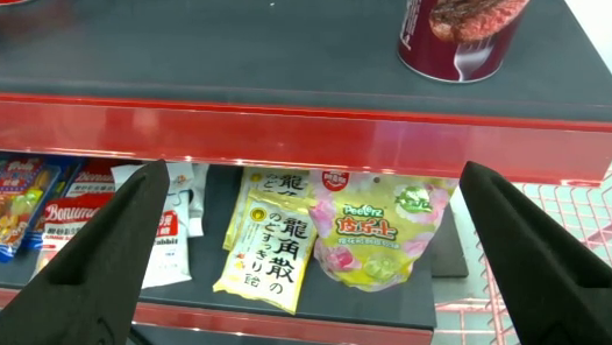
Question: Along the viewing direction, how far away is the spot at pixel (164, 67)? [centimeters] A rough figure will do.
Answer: Roughly 26 cm from the viewpoint.

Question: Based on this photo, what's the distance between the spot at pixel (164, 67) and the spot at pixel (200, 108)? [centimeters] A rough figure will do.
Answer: Around 5 cm.

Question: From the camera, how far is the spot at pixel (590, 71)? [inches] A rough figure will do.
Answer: 10 in from the camera.

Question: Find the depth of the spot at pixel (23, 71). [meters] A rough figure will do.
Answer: Roughly 0.26 m from the viewpoint.

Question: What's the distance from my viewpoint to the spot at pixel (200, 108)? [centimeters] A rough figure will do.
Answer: That's 24 cm.

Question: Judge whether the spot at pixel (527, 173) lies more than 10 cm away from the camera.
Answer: yes

